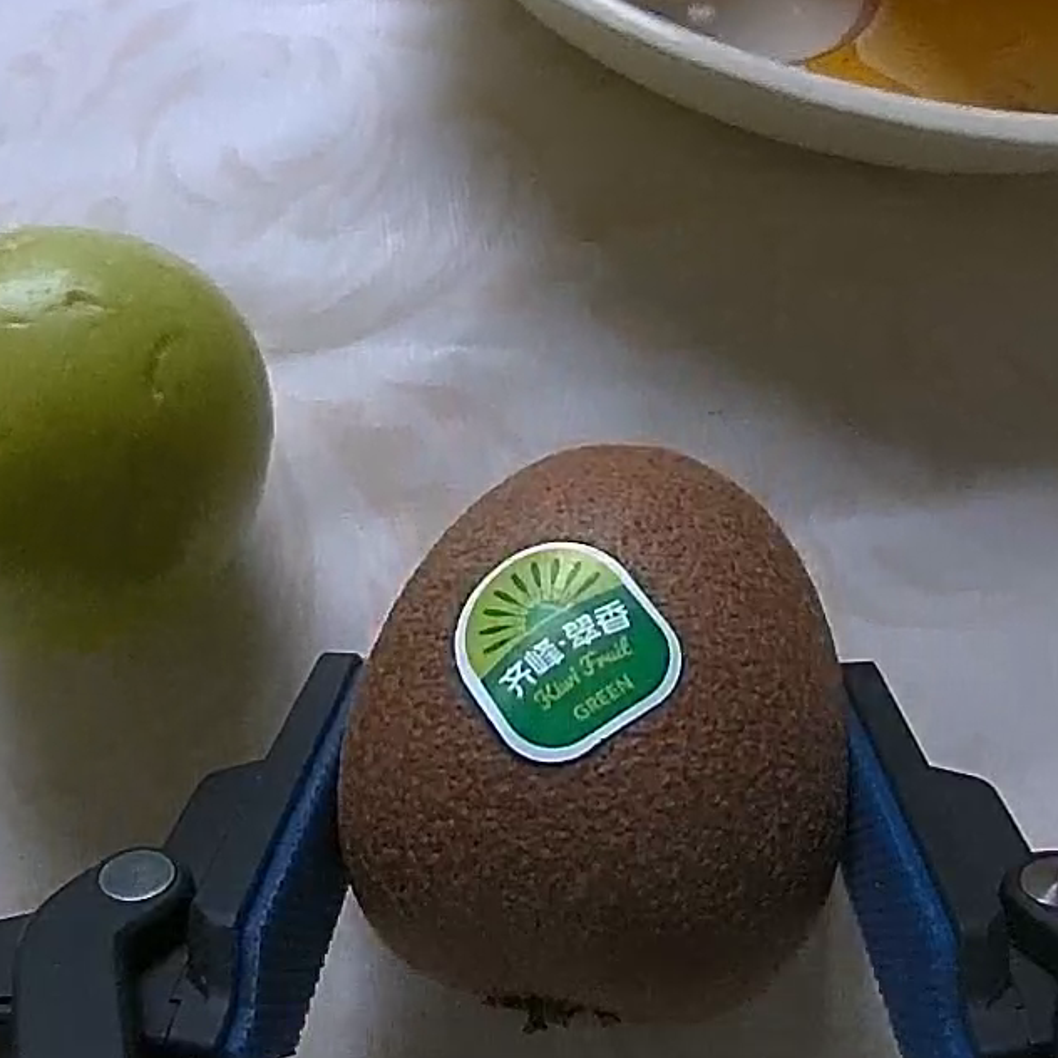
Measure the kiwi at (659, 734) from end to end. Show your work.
Actual size: about 4.8 cm
Edge pixels: (345, 734), (844, 734)
Size in the image = 844 - 345 = 499 px
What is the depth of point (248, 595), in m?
0.136
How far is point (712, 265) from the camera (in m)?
0.161
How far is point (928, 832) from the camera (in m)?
0.084
